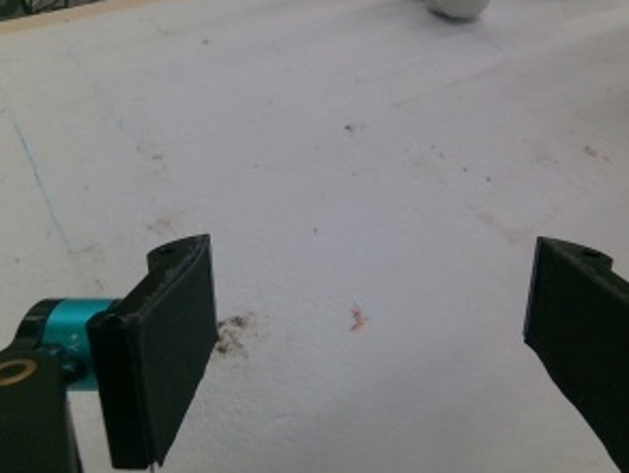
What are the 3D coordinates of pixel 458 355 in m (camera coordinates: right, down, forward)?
(0.058, 0.048, 0.185)

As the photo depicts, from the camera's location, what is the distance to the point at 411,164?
0.906 feet

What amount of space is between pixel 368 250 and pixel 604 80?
278 mm

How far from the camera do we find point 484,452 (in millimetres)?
159

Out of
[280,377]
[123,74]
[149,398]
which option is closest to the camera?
[149,398]

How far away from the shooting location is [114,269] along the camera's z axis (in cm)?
21.4

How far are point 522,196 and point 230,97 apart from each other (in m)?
0.203

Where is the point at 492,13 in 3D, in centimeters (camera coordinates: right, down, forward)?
(17.3, -21.6, 44.8)

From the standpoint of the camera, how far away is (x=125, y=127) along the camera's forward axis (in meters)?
0.298

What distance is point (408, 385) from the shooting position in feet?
0.577

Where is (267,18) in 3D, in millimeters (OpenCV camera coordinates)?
(-43, -201, 433)

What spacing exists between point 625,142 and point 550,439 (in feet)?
0.731

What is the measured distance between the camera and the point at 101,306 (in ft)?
0.269

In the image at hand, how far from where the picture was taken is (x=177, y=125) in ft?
0.990

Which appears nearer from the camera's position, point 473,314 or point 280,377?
point 280,377

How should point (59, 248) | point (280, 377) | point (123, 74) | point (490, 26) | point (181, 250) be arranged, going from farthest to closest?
point (490, 26)
point (123, 74)
point (59, 248)
point (280, 377)
point (181, 250)

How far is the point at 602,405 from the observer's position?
0.080 m

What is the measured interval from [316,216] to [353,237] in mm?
24

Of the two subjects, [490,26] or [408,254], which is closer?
[408,254]

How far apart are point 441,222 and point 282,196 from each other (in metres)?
0.085

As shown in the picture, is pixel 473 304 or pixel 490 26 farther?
pixel 490 26

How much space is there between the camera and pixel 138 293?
78 mm

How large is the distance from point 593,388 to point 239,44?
37.9 centimetres
